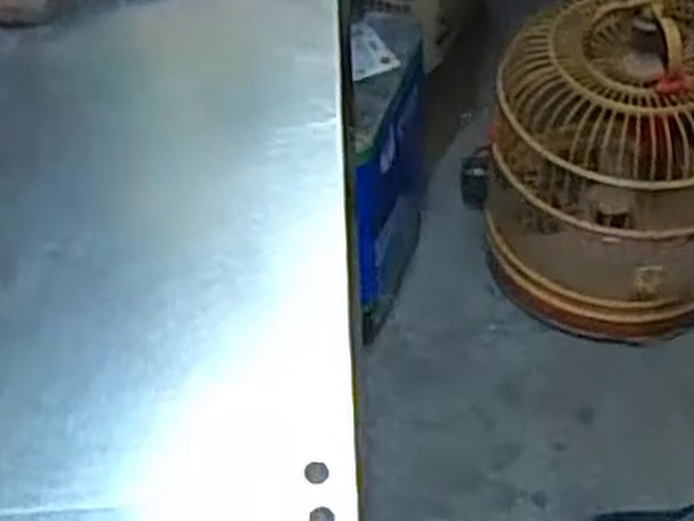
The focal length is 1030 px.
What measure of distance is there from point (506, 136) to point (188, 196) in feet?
3.05

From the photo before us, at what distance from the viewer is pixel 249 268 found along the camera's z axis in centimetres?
48.5

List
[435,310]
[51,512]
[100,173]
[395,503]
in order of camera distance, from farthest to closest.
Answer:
[435,310], [395,503], [100,173], [51,512]

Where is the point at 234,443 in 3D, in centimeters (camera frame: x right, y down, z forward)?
(-4.5, 7.4, 42.5)

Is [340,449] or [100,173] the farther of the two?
[100,173]

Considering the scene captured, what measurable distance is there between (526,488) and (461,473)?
0.258 ft

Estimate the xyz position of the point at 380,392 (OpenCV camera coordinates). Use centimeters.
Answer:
(4.3, 16.8, 132.9)

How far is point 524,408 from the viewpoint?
1324mm

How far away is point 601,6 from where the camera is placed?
1220 mm

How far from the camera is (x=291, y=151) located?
53.1cm

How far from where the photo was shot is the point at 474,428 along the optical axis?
4.249 ft

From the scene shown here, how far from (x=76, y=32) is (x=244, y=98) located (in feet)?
0.39

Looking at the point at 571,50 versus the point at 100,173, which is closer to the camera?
the point at 100,173

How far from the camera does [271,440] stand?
423 mm

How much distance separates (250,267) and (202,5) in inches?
8.76

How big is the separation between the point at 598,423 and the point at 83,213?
96.3 centimetres

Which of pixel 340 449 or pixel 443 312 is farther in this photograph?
pixel 443 312

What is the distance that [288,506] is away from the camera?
405 mm

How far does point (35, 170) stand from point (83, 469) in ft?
0.60

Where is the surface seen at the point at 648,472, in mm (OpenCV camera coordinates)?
(370, 260, 1263)

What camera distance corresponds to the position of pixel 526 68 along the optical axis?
1248 millimetres

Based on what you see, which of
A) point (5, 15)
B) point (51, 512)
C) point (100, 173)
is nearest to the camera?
point (51, 512)

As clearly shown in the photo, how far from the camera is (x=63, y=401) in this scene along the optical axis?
438 mm
